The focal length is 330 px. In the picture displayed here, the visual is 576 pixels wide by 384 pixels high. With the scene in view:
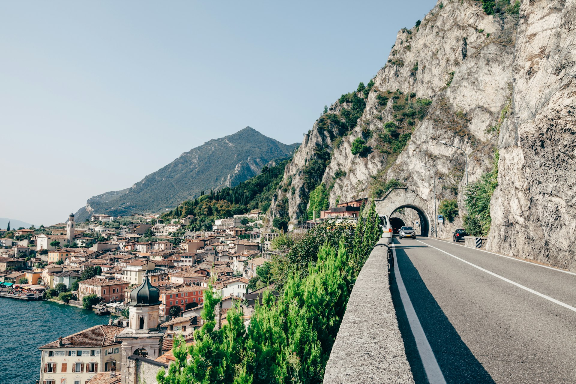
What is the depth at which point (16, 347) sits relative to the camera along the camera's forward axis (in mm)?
40906

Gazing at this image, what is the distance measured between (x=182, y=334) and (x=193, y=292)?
57.1m

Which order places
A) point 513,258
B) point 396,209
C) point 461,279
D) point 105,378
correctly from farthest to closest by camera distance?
1. point 396,209
2. point 105,378
3. point 513,258
4. point 461,279

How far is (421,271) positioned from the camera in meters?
9.76

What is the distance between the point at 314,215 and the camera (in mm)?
75375

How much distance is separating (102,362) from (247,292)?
23.9 meters

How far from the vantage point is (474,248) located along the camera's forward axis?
18.9m

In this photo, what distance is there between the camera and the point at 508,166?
15.9 metres

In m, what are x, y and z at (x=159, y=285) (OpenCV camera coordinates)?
(-23.52, 17.10, 60.28)

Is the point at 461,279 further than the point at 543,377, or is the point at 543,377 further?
the point at 461,279

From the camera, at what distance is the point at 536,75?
1317 centimetres

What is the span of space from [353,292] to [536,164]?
1096 cm

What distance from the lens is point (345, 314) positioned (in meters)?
4.14

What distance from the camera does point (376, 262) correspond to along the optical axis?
26.3 ft

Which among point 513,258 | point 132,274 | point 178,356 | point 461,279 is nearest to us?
point 178,356

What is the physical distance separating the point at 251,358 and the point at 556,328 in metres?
4.14

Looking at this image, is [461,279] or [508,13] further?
[508,13]

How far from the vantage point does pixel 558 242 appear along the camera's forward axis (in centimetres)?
1105

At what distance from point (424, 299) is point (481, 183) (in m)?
27.2

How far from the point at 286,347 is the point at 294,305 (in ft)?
2.48

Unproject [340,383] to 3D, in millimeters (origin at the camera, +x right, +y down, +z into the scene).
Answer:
(385, 1390, 2395)

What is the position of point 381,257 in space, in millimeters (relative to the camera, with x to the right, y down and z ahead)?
(2534, 1780, 8906)
